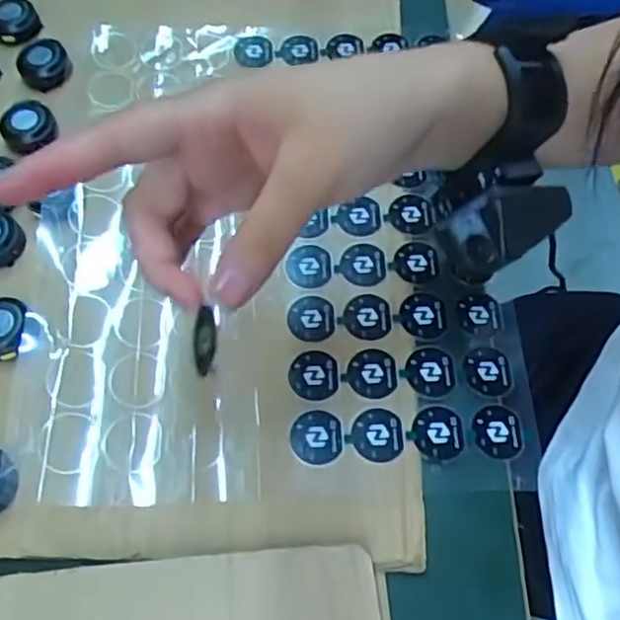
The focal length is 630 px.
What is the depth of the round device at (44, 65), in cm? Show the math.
Edges: (21, 77), (67, 53)
True span ≈ 3.0 cm
Span in the image = √((67 - 21)² + (77 - 53)²) = 52 px
Distance from the camera = focal length · true span / span in the image = 630 · 3.0 / 52 = 36.3 cm
